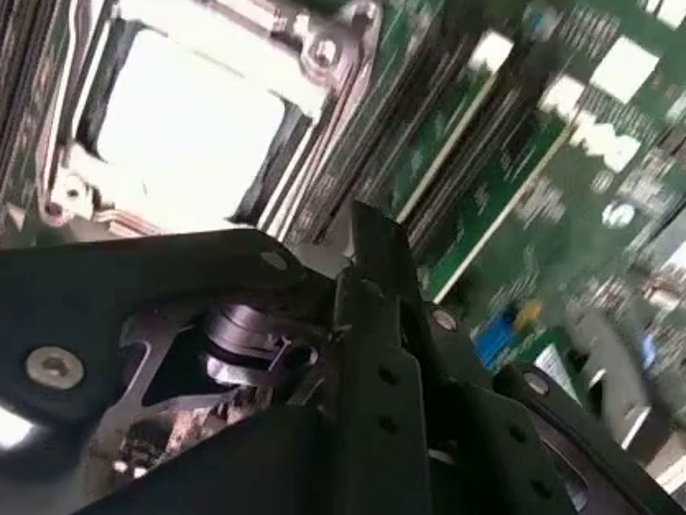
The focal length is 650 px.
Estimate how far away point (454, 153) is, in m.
0.182
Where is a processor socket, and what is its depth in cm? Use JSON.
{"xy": [217, 91], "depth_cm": 17.3}
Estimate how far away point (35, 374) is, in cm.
7.2
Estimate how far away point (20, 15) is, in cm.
17.0
